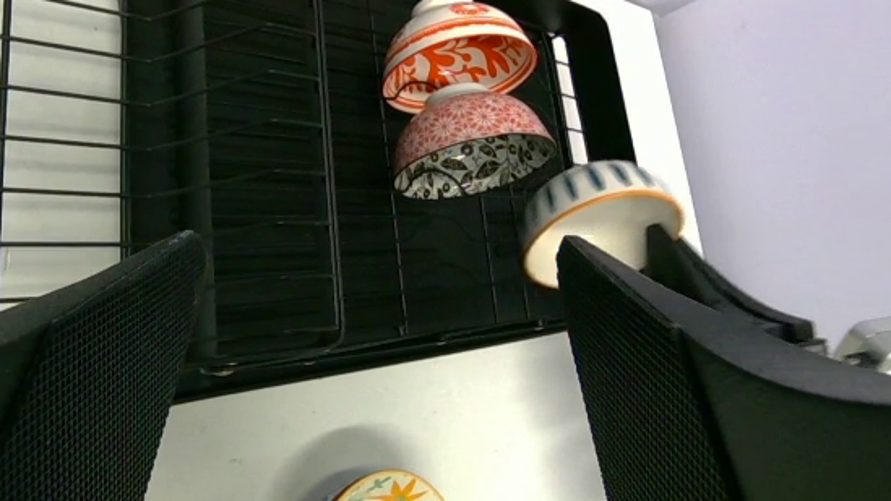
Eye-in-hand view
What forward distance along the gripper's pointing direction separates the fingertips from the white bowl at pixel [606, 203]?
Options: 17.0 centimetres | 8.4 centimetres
17.0 centimetres
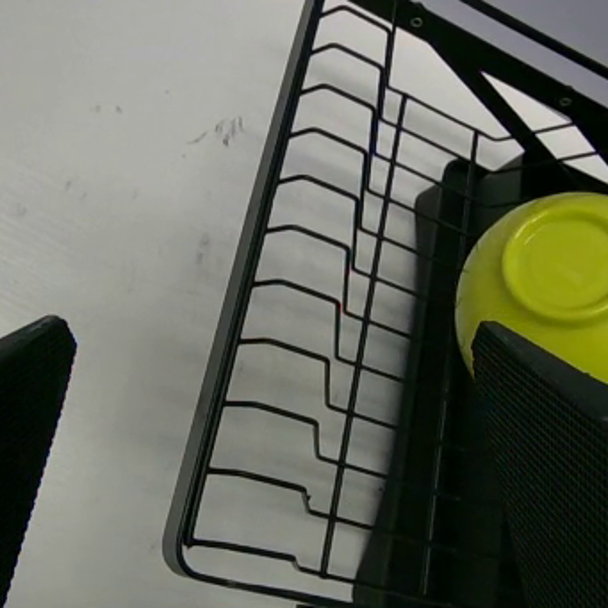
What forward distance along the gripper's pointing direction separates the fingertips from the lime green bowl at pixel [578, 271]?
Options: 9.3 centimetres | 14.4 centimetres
9.3 centimetres
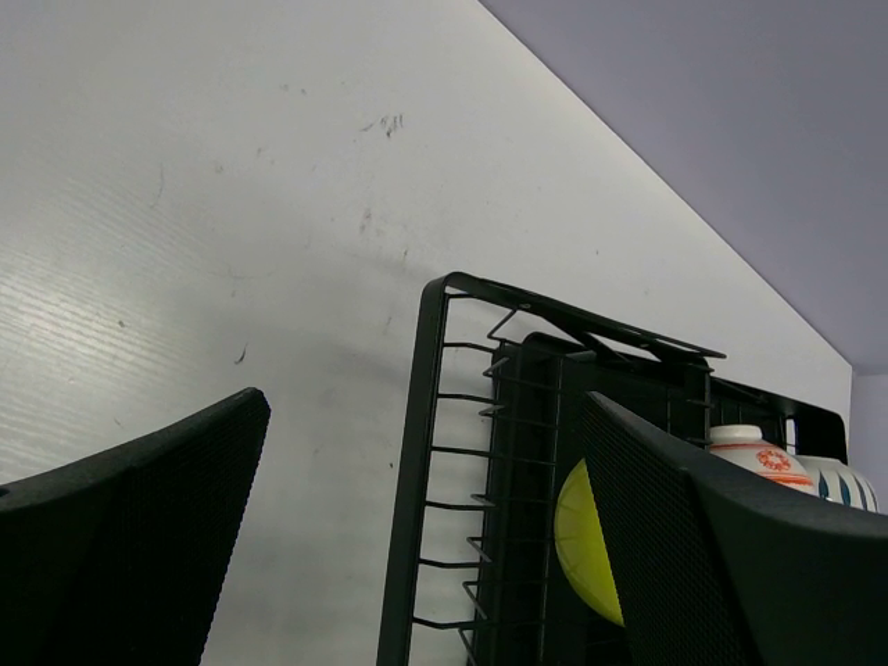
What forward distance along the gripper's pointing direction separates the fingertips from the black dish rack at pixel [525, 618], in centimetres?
0.9 centimetres.
